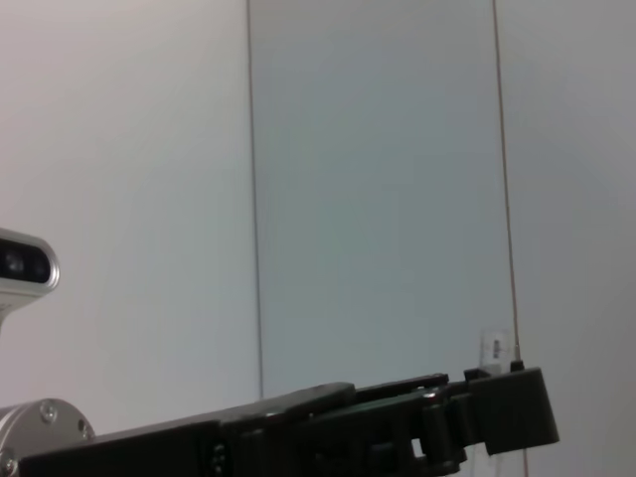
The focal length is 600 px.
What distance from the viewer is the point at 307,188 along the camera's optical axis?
0.756 metres

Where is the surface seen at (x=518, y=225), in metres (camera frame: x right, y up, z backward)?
(0.165, 0.013, -0.517)

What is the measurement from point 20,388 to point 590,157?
633mm

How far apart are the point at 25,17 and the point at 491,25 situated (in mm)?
542

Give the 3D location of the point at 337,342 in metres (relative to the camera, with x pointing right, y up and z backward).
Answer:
(0.015, -0.119, -0.701)

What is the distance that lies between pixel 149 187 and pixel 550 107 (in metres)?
0.497

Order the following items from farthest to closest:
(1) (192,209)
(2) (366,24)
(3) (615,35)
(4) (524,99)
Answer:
(1) (192,209)
(2) (366,24)
(4) (524,99)
(3) (615,35)

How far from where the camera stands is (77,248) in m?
0.726

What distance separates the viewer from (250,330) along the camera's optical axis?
32.65 inches

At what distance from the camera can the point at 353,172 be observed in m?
0.688

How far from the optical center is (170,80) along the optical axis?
80.9 cm

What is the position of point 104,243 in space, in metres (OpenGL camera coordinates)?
(-0.270, -0.005, -0.743)

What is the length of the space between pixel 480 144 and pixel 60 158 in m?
0.490

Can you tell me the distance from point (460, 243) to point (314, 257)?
0.743ft

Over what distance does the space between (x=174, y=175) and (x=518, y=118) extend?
0.457 meters

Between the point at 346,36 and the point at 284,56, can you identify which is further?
the point at 284,56

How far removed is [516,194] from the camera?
0.519 m

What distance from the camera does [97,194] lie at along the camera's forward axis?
743 mm

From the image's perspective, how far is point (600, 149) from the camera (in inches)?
18.25

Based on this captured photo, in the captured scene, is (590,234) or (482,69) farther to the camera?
(482,69)

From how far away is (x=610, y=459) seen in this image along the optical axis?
0.448 metres

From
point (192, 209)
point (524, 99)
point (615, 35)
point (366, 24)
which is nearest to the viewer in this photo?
point (615, 35)

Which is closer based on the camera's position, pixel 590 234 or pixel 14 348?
pixel 590 234
